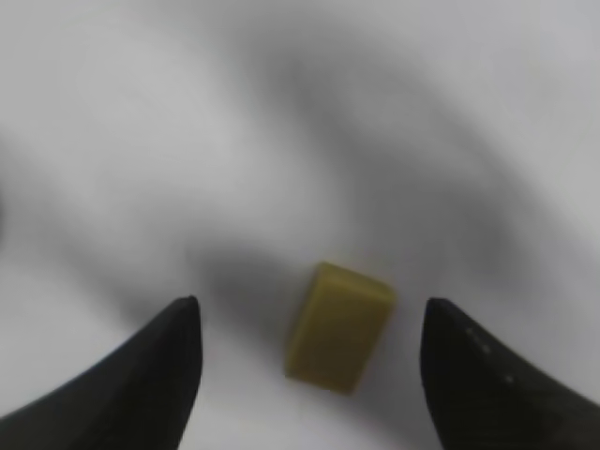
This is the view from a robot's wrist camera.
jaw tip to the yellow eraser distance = 1 cm
